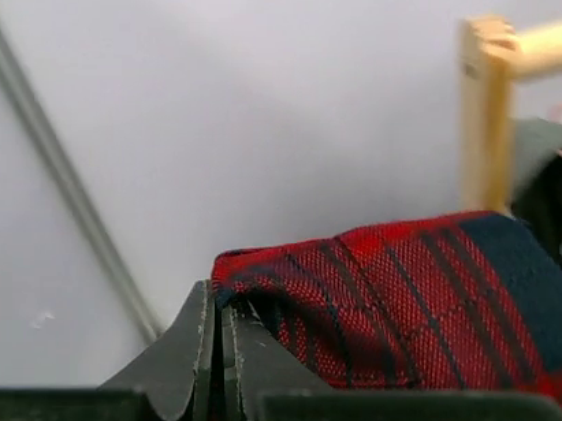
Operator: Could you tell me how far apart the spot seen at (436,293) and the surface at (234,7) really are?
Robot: 0.568 meters
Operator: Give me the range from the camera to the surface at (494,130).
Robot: 0.337 meters
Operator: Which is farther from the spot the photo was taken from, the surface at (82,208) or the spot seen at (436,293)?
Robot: the surface at (82,208)
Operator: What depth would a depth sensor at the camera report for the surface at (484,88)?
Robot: 0.325 meters
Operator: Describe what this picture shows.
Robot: A dark gripper at the bottom of the view is close to a red and dark plaid cloth, with a pale surface and a blurry light wooden post behind it.
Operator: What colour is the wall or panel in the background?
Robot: Light grey or white
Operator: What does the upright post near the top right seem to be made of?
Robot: Light-coloured wood
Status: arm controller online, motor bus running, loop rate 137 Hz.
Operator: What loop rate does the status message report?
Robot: 137 Hz
